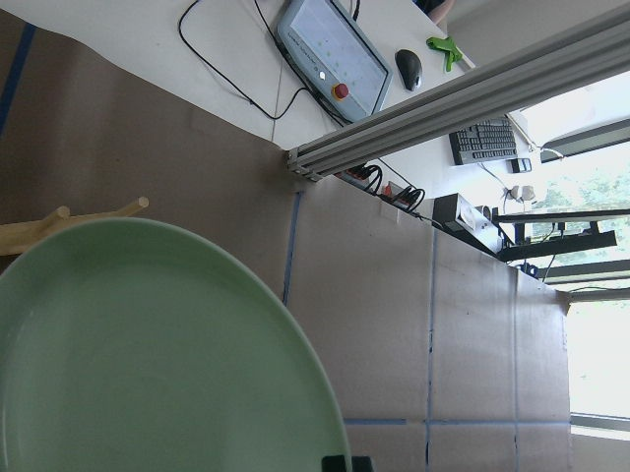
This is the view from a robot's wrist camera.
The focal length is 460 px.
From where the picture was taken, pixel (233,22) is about 826 millimetres away.
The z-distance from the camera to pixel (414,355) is 891 millimetres.
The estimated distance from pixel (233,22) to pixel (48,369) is 771 millimetres.
